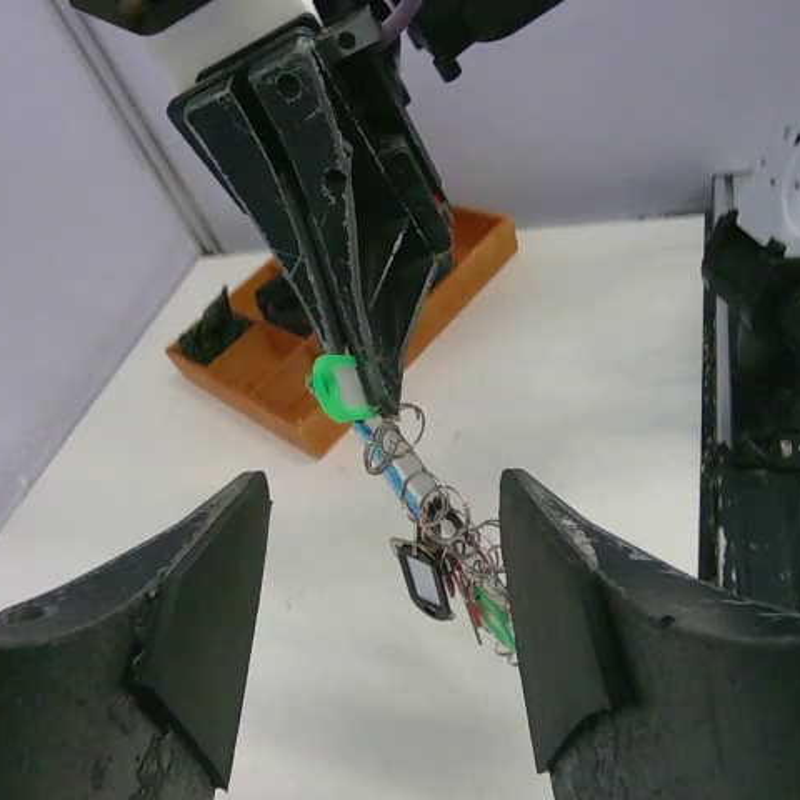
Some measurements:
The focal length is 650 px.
1. Estimate the position of the green-tagged key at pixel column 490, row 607 with respect to the gripper's fingertips: three numbers x, y, z in cm, camera axes x right, y down, z forward.
(4.5, 7.1, 13.0)
2. How far is the green tag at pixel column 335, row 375 from the closed-fingertip point along each camera axis (x right, y down, z forward)? Report x, y, z in cm, measured from the fingertips.
(-1.7, -2.7, 7.5)
